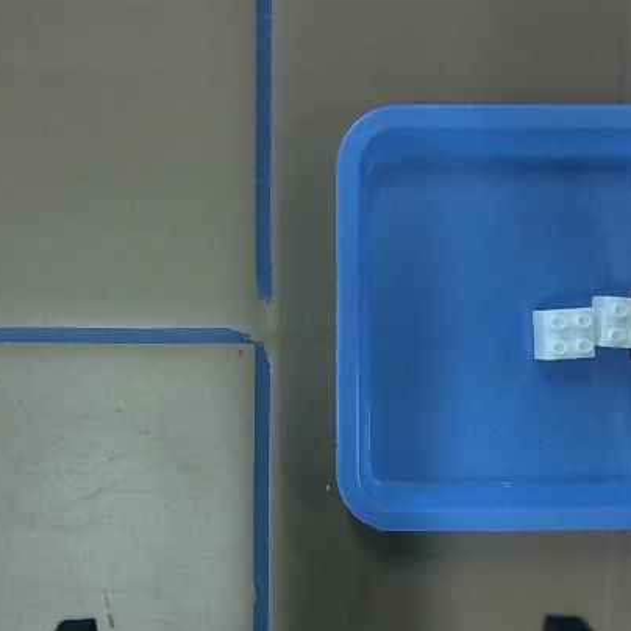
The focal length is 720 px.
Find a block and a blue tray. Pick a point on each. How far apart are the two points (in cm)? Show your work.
Block: pixel (564, 331), depth ≈ 46.1 cm
Blue tray: pixel (484, 214), depth ≈ 47.7 cm
Offset in the image plane ≈ 9.0 cm
Depth offset = 47.7 - 46.1 = 1.6 cm
Straight-line distance = √(offset in the image plane² + depth offset²) = √(9.0² + 1.6²) = 9.1 cm
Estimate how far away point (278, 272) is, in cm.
48.0
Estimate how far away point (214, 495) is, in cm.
48.8
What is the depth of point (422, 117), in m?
0.441
